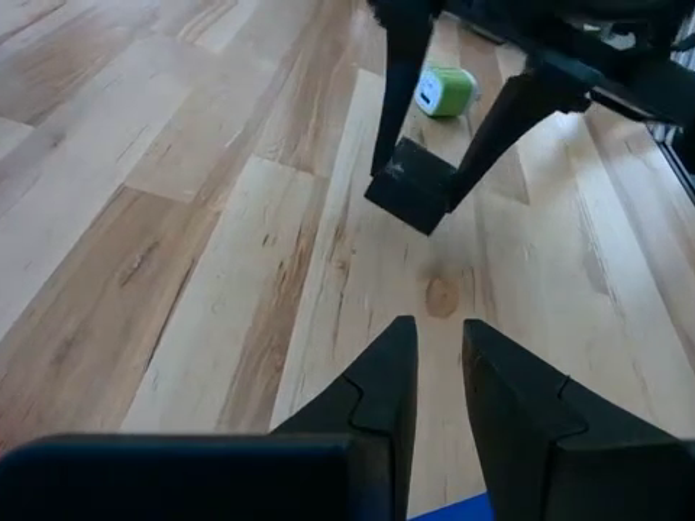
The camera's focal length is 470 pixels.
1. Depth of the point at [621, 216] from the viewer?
33.5 cm
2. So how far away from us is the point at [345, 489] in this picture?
3.6 cm
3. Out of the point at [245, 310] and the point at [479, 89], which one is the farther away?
the point at [479, 89]
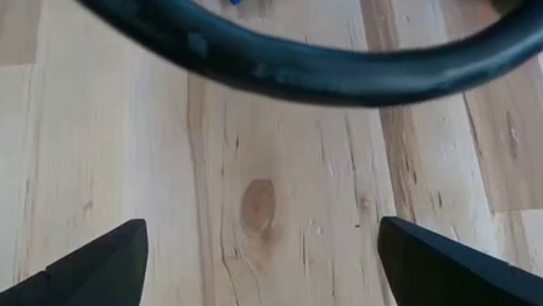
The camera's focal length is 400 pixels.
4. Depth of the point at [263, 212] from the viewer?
19.1 cm
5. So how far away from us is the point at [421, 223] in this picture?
19.4 cm
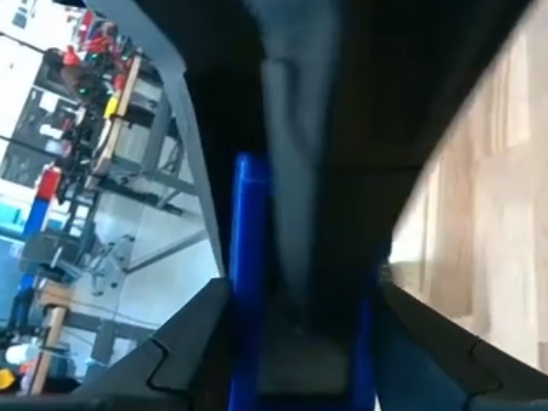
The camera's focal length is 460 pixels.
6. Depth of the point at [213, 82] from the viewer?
10.1 cm
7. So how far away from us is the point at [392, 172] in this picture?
7.4 cm
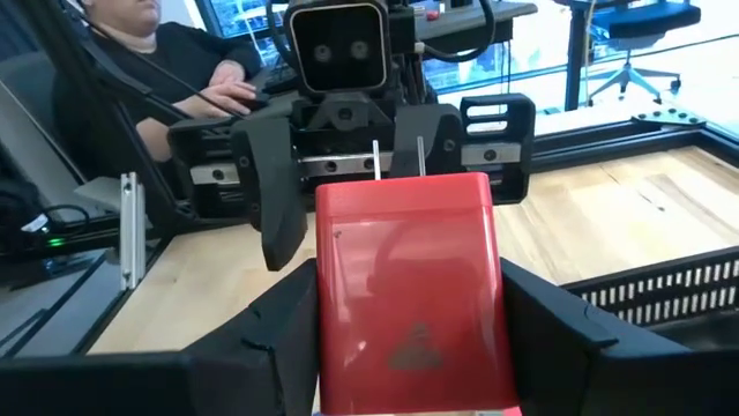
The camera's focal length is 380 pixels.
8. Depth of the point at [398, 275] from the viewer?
8.9 cm
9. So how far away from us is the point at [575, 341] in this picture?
6.5 cm
